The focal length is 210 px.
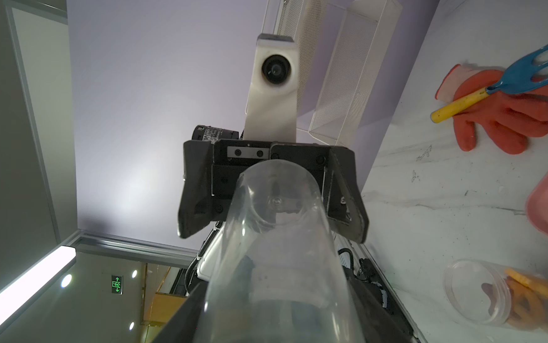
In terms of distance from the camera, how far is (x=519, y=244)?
0.294 m

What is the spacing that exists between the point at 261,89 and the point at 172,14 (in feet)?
1.861

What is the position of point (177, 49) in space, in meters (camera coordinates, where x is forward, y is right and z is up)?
(0.585, -0.266, 0.315)

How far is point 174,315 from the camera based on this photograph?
0.240ft

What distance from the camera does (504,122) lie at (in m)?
0.326

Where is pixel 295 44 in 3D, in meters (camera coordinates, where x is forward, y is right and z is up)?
(0.153, 0.016, 0.087)

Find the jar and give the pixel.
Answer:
(279,265)

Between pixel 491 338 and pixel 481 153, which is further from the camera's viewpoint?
pixel 481 153

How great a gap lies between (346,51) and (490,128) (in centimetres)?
36.0

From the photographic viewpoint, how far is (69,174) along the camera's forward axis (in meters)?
0.879

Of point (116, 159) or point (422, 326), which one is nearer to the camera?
point (422, 326)

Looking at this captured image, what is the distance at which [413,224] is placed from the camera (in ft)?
1.575

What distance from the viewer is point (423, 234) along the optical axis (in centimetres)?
44.8

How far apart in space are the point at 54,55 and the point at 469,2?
118.0 centimetres

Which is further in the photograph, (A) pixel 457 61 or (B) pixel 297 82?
(A) pixel 457 61

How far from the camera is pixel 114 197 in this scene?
2.389ft

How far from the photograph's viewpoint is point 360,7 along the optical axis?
51.1cm
